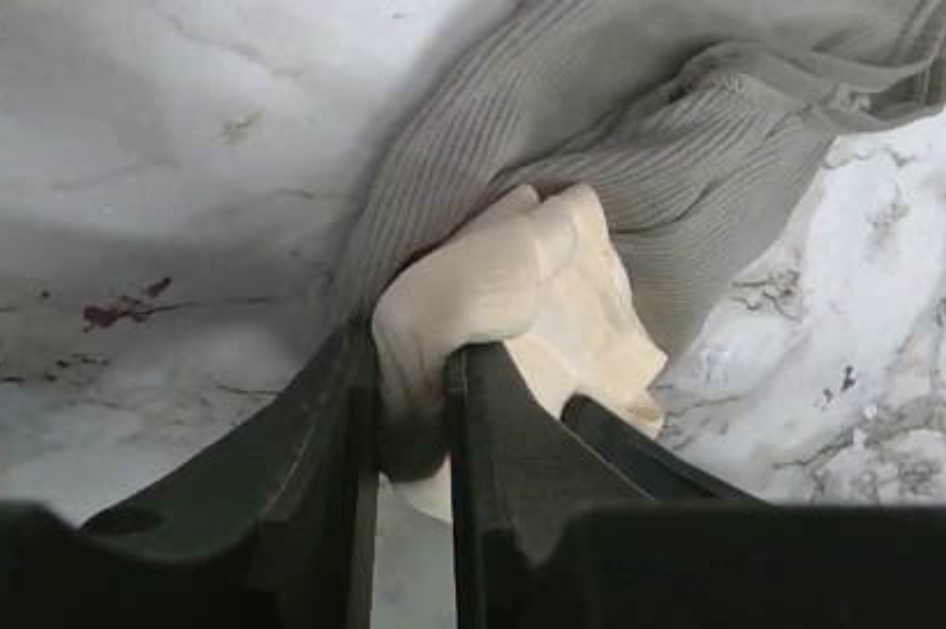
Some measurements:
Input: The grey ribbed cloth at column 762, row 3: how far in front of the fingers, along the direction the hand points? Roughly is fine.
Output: 0.07 m
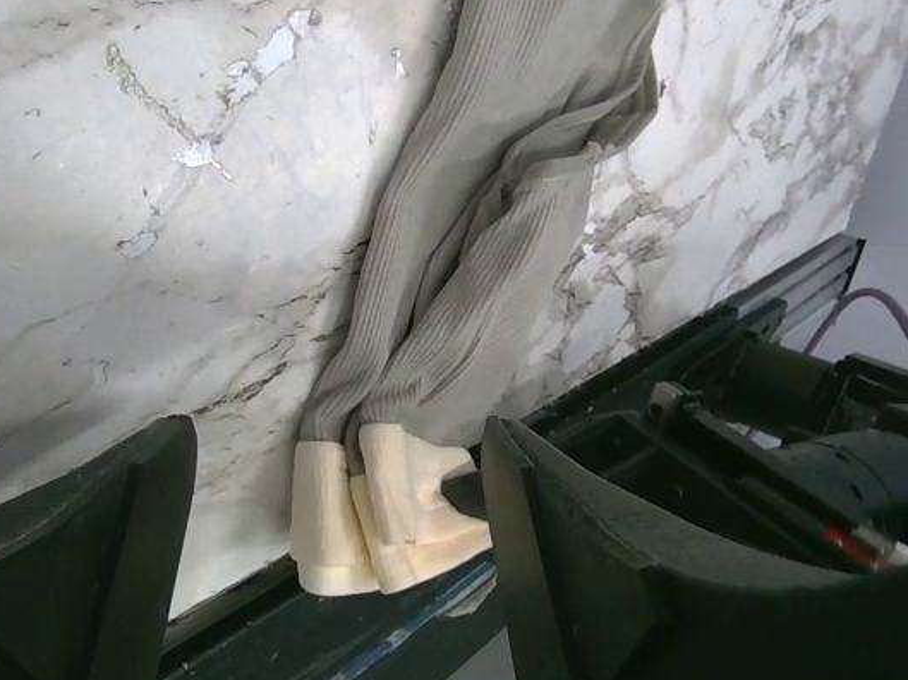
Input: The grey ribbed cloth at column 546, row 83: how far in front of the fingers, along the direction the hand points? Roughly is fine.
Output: 0.12 m
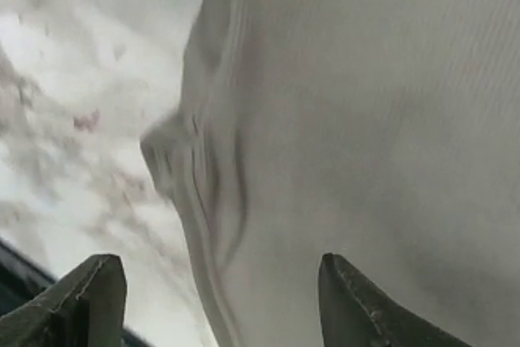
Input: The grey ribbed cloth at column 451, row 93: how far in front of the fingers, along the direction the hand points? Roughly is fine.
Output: 0.06 m
